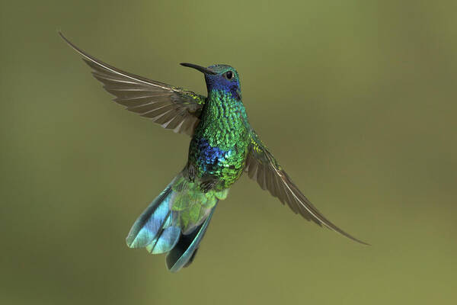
Give an estimate of the distance between pixel <183, 181> and the hummingbird at pixel <205, 158>.
Answer:
0.040 m.
the depth at the hummingbird at pixel <205, 158>?
Answer:
0.361 m.
Is pixel <126, 92> less than 0.2 m away from where the picture was taken?
Answer:
No.
Looking at this photo, what's the depth of pixel <123, 91>?
Answer:
0.367 m.
What depth would a depth sensor at the camera report for pixel <183, 181>?
Answer:
0.397 m.
Find the depth of pixel <254, 156>.
Answer:
0.383 m.
